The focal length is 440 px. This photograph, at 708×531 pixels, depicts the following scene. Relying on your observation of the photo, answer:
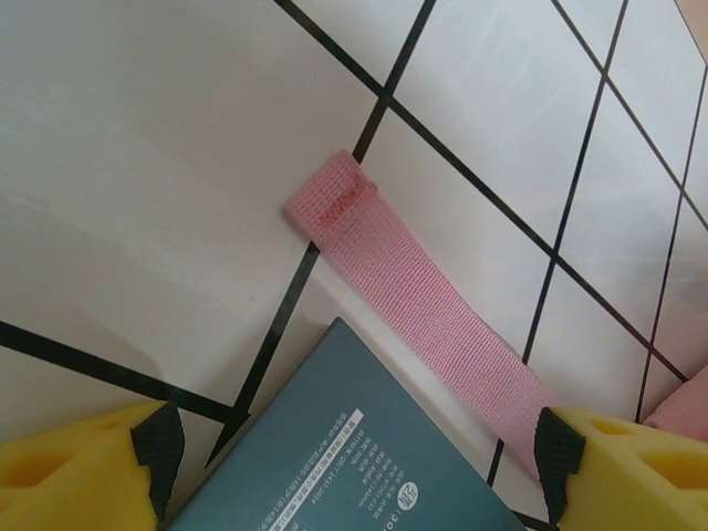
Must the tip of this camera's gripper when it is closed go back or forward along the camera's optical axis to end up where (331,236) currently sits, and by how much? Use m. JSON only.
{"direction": "forward", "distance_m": 0.027}

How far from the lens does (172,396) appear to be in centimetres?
9.7

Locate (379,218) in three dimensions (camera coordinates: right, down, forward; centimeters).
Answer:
(0.8, -1.5, 13.0)

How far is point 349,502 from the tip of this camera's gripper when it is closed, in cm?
2.8

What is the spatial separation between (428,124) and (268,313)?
0.267 ft

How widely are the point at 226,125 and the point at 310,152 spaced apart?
2.3cm

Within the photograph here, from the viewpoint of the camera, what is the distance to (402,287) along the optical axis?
0.135m

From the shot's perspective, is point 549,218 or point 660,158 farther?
point 660,158

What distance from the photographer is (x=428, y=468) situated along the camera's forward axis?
122 millimetres

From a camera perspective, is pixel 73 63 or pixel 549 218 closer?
pixel 73 63

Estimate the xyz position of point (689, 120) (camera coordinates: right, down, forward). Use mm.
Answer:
(207, -91, 265)

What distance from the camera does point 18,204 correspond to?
3.26 inches

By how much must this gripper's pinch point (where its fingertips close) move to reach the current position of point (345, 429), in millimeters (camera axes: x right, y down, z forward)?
(-3, 6, 14)

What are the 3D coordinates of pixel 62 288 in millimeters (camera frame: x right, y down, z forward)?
(-58, 4, 86)

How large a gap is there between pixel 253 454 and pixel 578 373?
151 mm

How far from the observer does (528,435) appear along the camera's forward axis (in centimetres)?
16.7

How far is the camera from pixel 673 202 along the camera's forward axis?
0.248 m

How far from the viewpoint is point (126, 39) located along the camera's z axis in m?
0.094

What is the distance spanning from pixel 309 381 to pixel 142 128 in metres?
0.068

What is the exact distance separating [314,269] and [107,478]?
6.7cm

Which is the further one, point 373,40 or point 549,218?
point 549,218

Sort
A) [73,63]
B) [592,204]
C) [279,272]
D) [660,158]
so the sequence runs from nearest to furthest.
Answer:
[73,63], [279,272], [592,204], [660,158]

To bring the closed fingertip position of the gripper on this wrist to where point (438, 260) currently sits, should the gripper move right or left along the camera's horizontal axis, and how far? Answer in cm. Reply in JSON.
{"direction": "right", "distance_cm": 2.7}

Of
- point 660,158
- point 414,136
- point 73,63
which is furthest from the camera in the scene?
point 660,158

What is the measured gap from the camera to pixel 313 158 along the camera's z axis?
0.391 ft

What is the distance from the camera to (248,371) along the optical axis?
10.7 cm

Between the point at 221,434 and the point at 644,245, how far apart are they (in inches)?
8.98
